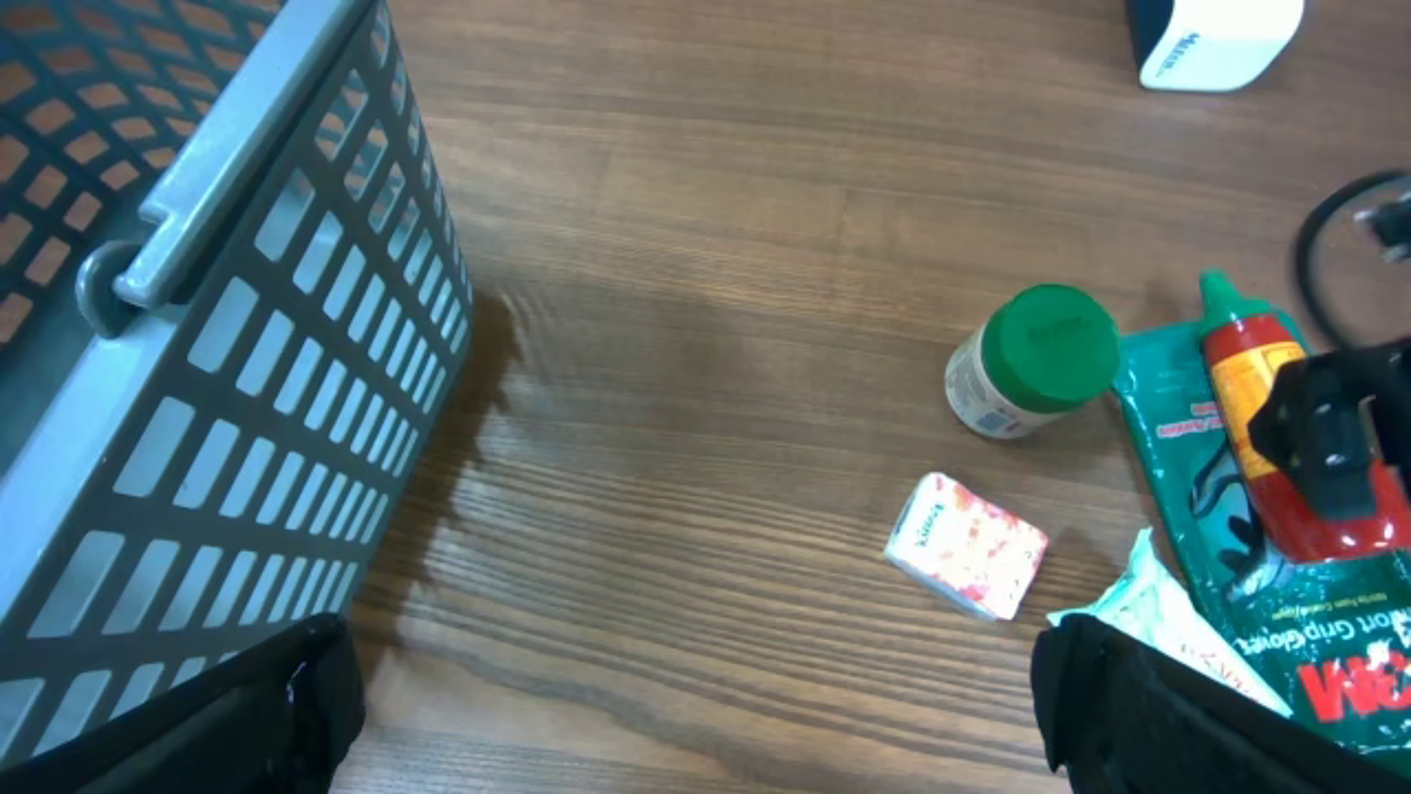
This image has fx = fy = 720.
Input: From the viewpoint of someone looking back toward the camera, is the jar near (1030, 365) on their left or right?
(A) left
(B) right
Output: (A)
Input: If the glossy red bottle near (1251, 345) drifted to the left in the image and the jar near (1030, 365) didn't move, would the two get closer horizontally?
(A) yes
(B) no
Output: (A)
